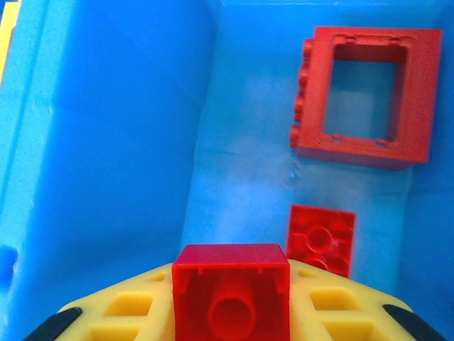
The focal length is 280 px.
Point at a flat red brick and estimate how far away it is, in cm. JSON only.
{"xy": [320, 238], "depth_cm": 13.8}
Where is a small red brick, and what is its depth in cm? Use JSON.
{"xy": [231, 290], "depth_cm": 6.6}
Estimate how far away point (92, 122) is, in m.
0.094
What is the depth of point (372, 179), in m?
0.156
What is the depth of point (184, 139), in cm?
16.5
